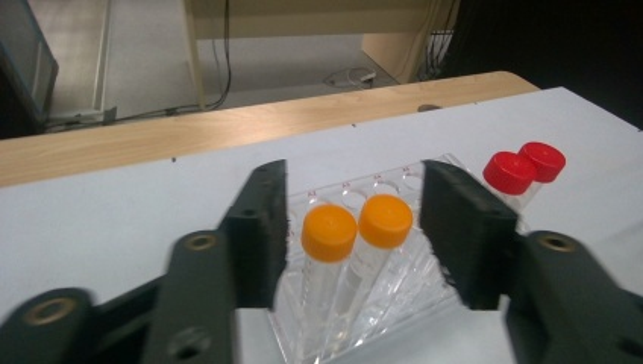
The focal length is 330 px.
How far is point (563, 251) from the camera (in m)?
0.07
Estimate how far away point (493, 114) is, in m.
0.45
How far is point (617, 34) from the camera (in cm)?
86.3
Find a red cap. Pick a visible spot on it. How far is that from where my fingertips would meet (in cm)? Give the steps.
Where the fingertips would meet: pixel (350, 187), depth ≈ 11.2 cm
Red cap: pixel (542, 153), depth ≈ 16.4 cm
Forward = object depth - fingertip depth = 16.4 - 11.2 = 5.2 cm
Right of the fingertips ≈ 10.1 cm
Down from the fingertips ≈ -1.6 cm
Distance = √(forward² + right² + down²) = √(5.2² + 10.1² + (-1.6)²) = 11.5 cm
